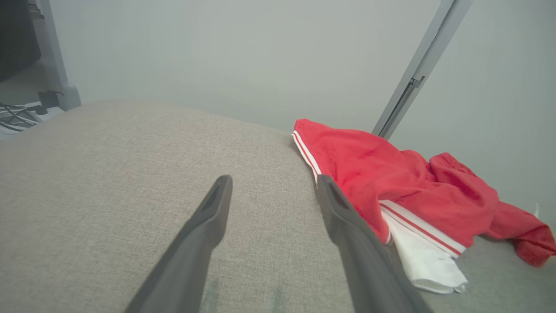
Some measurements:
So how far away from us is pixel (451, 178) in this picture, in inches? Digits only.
13.1
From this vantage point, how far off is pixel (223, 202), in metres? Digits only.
0.087
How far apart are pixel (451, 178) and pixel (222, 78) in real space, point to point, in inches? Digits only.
22.7
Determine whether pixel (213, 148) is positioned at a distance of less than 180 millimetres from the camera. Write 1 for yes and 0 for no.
0
